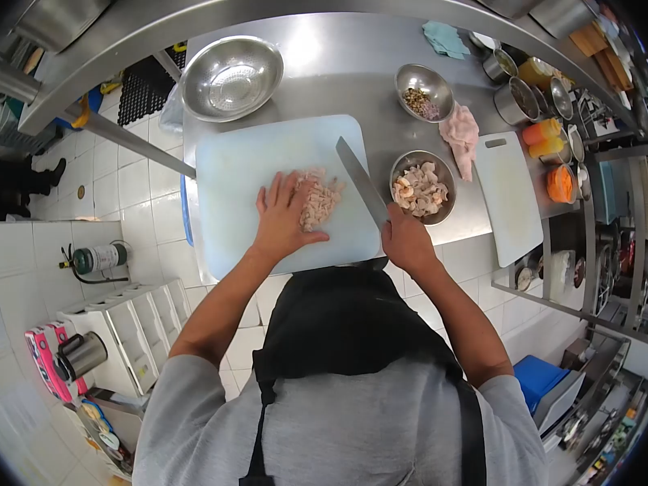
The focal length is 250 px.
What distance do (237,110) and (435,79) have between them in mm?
510

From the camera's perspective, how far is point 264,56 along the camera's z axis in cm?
44.8

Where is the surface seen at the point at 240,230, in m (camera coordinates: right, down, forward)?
(-0.179, -0.027, 0.511)

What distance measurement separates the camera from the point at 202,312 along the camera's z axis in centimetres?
36.7

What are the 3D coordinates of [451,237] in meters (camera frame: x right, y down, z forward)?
(0.338, -0.013, 0.596)

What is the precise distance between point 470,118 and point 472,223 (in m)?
0.300

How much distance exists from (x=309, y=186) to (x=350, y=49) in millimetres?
1541

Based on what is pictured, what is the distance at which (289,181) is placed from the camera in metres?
0.501

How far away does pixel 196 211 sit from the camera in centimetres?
51.3

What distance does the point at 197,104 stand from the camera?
46.0 cm

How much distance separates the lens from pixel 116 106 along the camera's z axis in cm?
114.3

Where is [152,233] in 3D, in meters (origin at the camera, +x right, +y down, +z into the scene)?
(-1.056, -0.051, 1.274)

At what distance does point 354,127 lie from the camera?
0.529 m

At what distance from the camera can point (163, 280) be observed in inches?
51.12

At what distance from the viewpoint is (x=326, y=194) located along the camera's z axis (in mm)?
523
